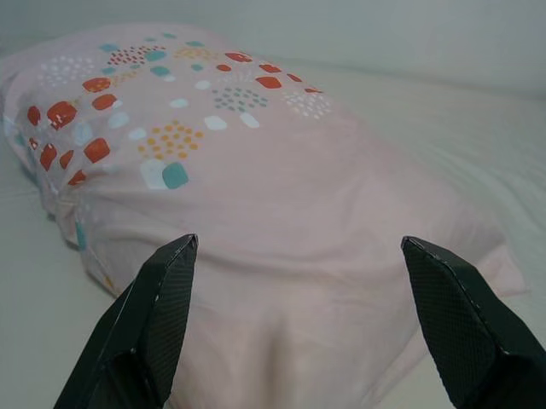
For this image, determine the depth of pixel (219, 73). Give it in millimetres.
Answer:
Around 390 millimetres.
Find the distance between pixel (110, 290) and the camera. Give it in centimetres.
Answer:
34.8 centimetres.
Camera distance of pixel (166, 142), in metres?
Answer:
Around 0.305 metres.
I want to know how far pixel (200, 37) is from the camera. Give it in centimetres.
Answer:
Maybe 47.9 centimetres.
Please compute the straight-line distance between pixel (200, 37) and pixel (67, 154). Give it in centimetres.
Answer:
Around 25.3 centimetres, point to point.
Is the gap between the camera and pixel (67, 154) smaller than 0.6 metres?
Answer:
Yes.
